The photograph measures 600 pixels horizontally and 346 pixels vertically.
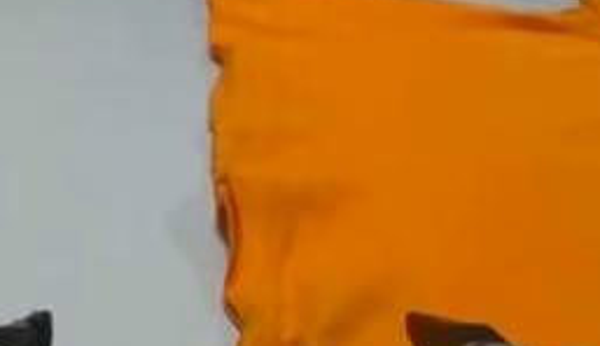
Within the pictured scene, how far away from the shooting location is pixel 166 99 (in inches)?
15.63

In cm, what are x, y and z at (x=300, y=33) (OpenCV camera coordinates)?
(-0.2, -9.0, 50.0)

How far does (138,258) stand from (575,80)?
0.343m

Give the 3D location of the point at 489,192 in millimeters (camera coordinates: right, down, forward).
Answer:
(84, 9, 364)

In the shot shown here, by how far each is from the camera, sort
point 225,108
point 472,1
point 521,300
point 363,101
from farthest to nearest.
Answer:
1. point 472,1
2. point 363,101
3. point 225,108
4. point 521,300

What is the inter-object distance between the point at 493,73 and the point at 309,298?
287mm

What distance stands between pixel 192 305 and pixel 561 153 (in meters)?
0.237

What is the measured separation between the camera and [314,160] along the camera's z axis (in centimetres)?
35.9

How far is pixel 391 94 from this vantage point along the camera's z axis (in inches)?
17.57

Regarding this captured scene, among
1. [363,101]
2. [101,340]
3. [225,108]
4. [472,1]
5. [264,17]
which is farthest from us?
[472,1]

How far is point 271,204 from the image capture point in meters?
0.310

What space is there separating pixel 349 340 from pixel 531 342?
65mm

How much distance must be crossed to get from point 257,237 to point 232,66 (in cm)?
16.8

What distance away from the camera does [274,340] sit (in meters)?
0.236

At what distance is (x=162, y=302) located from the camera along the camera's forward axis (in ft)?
0.852

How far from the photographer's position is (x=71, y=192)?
0.306 m

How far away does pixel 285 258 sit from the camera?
28.5cm

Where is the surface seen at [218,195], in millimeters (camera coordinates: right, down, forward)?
(-35, 9, 316)

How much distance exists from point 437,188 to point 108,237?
0.503ft

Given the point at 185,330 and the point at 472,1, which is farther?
the point at 472,1

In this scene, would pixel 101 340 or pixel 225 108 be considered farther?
pixel 225 108

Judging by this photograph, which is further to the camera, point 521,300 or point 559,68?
point 559,68

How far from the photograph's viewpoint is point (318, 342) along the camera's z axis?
244 millimetres
